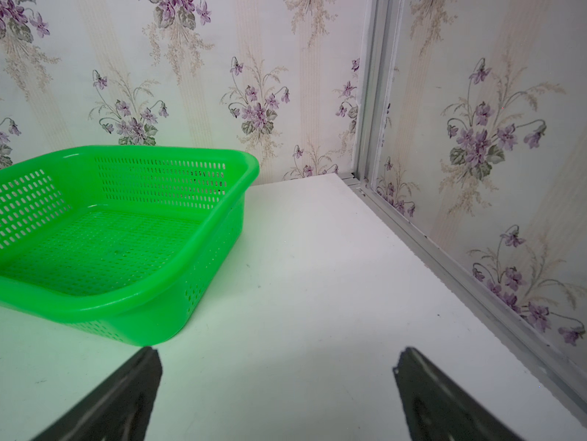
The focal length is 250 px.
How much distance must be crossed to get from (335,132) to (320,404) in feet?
1.464

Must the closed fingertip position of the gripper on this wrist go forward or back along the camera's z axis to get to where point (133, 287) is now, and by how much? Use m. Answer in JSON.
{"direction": "forward", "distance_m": 0.055}

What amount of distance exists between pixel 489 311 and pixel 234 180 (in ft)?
1.147

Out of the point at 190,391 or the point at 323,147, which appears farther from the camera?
the point at 323,147

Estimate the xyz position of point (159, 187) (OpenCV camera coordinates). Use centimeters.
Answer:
(-22.0, -5.0, 38.6)

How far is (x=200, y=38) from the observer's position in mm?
382

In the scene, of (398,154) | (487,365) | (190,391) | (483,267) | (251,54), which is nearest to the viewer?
(190,391)

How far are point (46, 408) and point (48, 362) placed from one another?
4.3cm

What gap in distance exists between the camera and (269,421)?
180mm

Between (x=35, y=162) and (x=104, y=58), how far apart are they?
18.5cm

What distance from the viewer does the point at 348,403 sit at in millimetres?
190

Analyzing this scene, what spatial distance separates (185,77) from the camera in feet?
1.316

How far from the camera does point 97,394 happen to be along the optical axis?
0.213 ft

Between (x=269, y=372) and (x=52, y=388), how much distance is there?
183 millimetres

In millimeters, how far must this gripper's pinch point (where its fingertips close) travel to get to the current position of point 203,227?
131

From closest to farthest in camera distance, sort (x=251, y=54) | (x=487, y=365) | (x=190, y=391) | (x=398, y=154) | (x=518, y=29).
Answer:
1. (x=190, y=391)
2. (x=487, y=365)
3. (x=518, y=29)
4. (x=251, y=54)
5. (x=398, y=154)

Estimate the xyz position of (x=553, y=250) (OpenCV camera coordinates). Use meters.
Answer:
(0.265, 0.029, 0.276)

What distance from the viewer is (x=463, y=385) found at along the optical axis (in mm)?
202

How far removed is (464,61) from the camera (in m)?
0.333

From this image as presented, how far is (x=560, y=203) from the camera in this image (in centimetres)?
26.6

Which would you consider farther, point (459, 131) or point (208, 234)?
point (459, 131)

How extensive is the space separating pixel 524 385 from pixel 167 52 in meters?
0.555

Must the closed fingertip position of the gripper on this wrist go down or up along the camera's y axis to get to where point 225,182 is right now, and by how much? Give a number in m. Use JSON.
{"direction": "up", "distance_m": 0.102}

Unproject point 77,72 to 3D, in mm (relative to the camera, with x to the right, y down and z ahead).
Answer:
(-338, -216, 357)

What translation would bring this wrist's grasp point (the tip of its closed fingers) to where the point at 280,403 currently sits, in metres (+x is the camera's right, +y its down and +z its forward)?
(-0.003, 0.080, 0.093)

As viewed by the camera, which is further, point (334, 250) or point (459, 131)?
point (459, 131)

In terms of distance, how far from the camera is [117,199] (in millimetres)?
412
